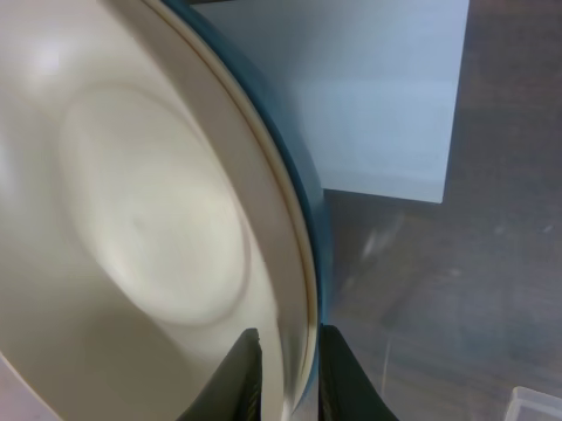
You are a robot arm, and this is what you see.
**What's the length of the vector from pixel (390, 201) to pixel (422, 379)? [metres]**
0.085

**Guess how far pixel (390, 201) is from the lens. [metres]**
0.147

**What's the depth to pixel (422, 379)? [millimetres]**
170

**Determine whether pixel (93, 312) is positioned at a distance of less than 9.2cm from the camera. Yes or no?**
no

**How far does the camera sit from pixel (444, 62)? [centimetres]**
12.3

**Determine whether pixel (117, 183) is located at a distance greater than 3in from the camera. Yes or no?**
yes

